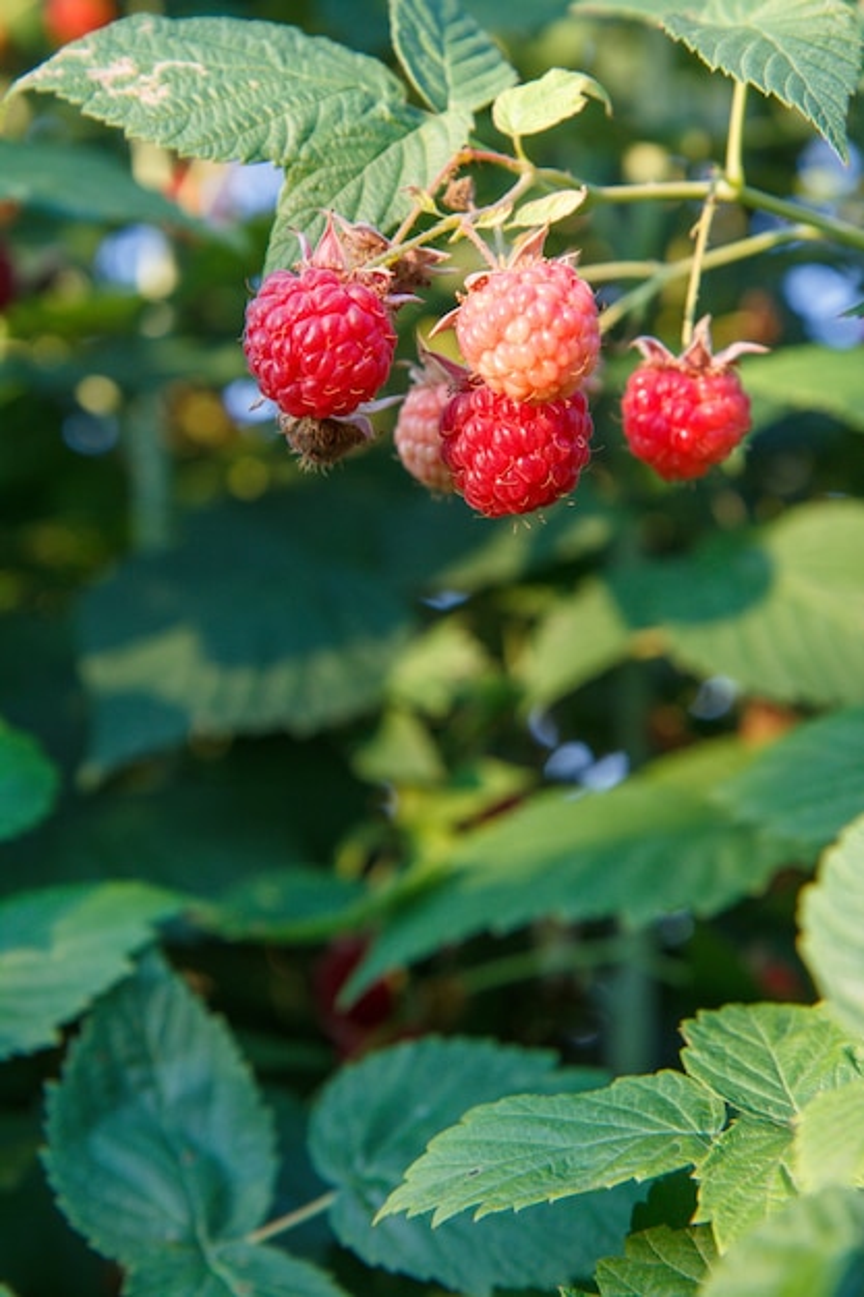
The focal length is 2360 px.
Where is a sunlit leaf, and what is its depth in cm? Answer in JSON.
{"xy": [216, 85], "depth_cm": 33.6}
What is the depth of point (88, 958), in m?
0.41
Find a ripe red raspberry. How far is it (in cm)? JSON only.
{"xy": [686, 405], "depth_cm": 35.9}
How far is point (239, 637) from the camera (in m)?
0.62
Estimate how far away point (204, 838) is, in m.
0.62
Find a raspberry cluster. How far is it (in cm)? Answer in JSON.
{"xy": [496, 386], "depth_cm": 33.2}
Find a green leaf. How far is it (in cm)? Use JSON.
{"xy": [587, 862], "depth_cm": 50.8}
